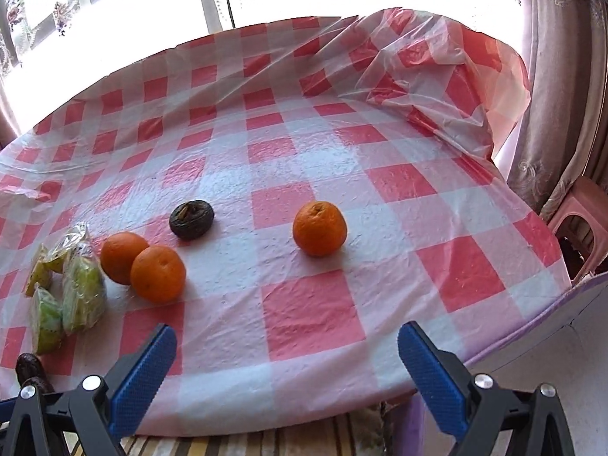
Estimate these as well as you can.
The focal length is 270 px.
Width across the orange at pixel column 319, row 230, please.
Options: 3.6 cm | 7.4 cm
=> 3.6 cm
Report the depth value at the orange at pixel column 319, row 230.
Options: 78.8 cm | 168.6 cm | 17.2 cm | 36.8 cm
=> 17.2 cm
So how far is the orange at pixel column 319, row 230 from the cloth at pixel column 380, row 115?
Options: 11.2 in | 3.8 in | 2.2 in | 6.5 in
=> 11.2 in
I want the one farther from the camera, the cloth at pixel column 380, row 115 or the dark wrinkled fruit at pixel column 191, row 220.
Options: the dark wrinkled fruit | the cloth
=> the cloth
